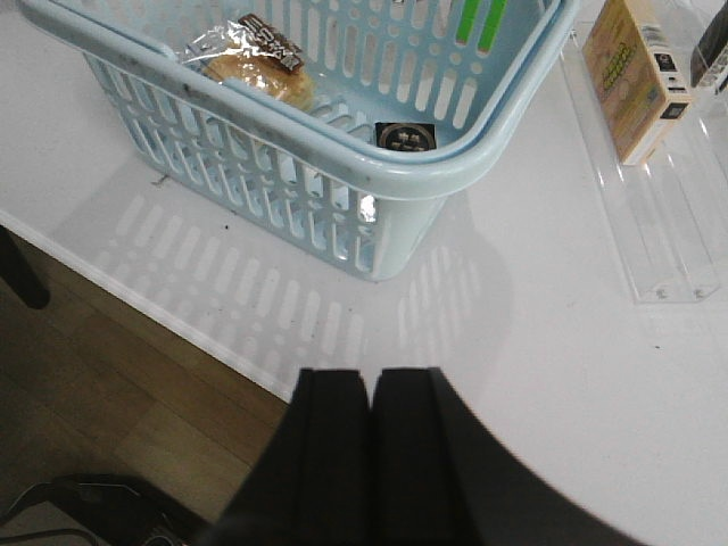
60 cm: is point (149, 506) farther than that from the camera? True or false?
True
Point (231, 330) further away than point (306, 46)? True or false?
False
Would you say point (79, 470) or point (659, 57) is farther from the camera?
Point (79, 470)
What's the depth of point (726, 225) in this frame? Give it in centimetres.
50.0 cm
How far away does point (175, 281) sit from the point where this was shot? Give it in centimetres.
44.1 cm
